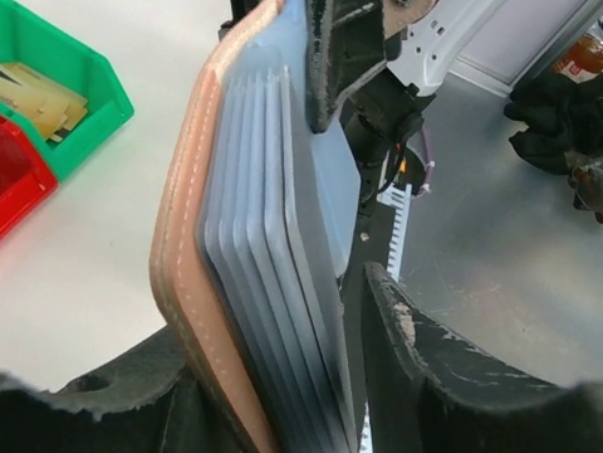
I'm wondering how far pixel (524, 209) is from pixel (540, 69). (in m)
0.261 m
I'm wondering how far pixel (598, 237) is from pixel (249, 410). (in m)
0.838 m
I'm wondering how far pixel (529, 62) is from pixel (393, 0). (in m)
0.779 m
quick q: pixel (529, 62) farther from cam than pixel (249, 410)? Answer yes or no.
Yes
Please report the distance between the lens and pixel (509, 398). (in m)
0.061 m
What depth would a depth sensor at the camera report for pixel (598, 237) in m?
0.799 m
Guess how far pixel (393, 0) is from the lens. (in m)
0.207 m
From where this photo was taken, how far away is pixel (540, 69) in m?
0.869 m
